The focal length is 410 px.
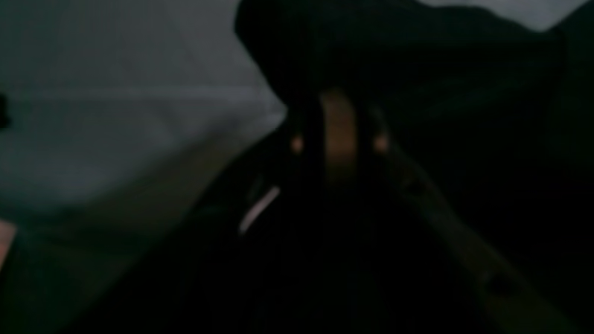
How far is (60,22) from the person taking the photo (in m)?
0.236

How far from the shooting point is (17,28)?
9.19 inches

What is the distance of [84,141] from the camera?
236mm

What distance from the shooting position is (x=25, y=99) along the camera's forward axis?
233 millimetres

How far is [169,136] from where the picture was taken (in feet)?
0.790

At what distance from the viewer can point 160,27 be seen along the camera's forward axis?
24.1 cm

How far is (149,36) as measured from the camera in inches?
9.47

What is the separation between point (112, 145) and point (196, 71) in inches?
2.49

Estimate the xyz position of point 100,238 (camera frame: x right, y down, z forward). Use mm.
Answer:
(-108, 40, 236)

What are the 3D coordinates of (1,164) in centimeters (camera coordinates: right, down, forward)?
(-15.8, -0.2, 23.1)

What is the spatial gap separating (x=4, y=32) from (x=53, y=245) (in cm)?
12.0

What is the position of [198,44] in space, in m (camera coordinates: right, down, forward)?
(-0.057, -0.073, 0.243)

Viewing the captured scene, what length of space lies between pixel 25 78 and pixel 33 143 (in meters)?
0.036

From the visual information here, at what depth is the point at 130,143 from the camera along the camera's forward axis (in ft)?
0.782

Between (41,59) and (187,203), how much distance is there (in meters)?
0.112

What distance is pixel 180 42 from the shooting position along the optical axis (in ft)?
0.795

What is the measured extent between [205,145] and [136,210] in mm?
53

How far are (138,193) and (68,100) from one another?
0.209ft
